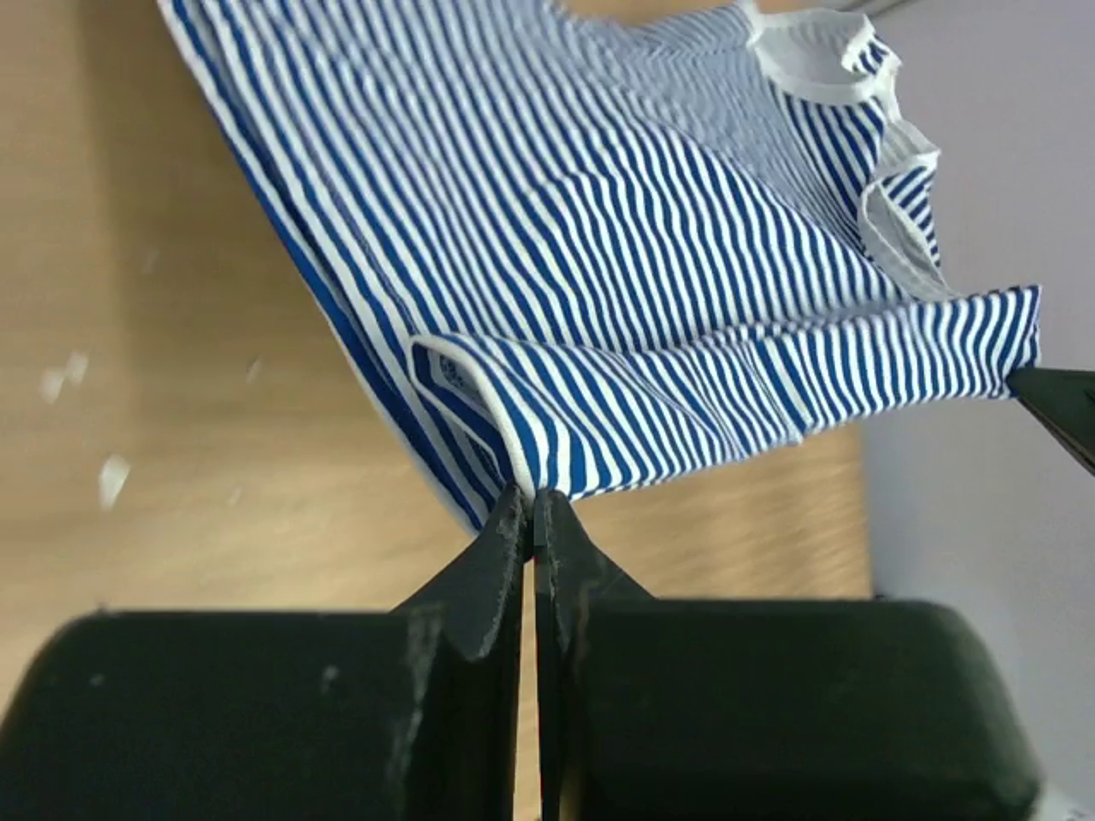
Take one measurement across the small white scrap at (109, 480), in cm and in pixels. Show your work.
Physical size ≈ 1.9 cm
Endpoints: (99, 504), (120, 459)
Apparent size = sqrt((120 - 99)^2 + (504 - 459)^2) = 50 px
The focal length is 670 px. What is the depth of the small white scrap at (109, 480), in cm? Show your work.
Depth = focal length * physical size / apparent size = 670 * 1.9 / 50 = 25.5 cm
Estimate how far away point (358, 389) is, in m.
0.351
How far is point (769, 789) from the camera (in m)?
0.029
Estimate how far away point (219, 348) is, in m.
0.303
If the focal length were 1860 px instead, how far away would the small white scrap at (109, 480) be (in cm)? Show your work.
Depth = focal length * physical size / apparent size = 1860 * 1.9 / 50 = 70.7 cm
